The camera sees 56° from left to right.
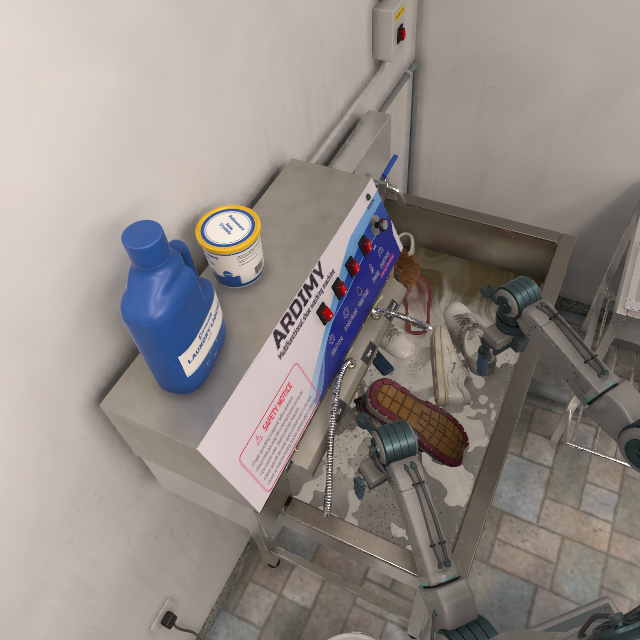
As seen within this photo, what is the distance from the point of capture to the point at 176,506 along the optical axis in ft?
4.649

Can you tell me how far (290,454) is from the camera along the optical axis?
1.097 m

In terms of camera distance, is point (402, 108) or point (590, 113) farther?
point (402, 108)

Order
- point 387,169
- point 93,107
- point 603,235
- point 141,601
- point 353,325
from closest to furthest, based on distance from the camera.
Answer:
point 93,107, point 353,325, point 141,601, point 387,169, point 603,235

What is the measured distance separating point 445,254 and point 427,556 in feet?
3.617

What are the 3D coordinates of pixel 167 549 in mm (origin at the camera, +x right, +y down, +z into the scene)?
(-370, 556, 1445)

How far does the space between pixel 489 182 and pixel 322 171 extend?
115.2 cm

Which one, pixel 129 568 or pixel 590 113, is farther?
pixel 590 113

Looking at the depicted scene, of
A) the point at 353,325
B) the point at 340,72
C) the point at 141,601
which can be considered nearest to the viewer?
the point at 353,325

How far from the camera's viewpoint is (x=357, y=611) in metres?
1.896

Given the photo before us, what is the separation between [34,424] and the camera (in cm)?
89.6

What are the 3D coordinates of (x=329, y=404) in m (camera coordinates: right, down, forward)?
(0.019, 0.166, 1.171)

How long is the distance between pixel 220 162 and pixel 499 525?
1.559m

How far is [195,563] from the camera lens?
1.631 metres

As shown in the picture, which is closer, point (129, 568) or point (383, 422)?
point (129, 568)

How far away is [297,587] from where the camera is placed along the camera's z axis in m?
1.953

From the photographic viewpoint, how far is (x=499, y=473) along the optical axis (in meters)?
1.275

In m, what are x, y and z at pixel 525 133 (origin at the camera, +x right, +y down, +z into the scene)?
(0.698, -0.633, 2.025)

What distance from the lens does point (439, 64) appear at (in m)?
1.977

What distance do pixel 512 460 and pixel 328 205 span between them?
1376 millimetres

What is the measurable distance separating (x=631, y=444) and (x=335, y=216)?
2.245ft

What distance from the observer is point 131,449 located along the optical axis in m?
1.161

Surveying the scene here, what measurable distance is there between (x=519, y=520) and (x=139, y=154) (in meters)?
1.741
